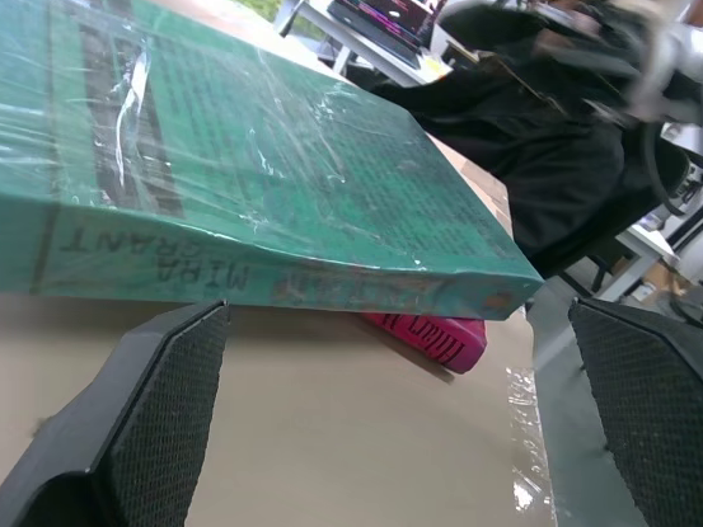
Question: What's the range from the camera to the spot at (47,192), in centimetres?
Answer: 11.8 centimetres

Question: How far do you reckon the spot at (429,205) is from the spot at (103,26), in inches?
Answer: 6.3 inches

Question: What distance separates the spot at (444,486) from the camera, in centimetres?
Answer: 17.5 centimetres

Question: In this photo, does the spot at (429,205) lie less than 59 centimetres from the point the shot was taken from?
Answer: yep

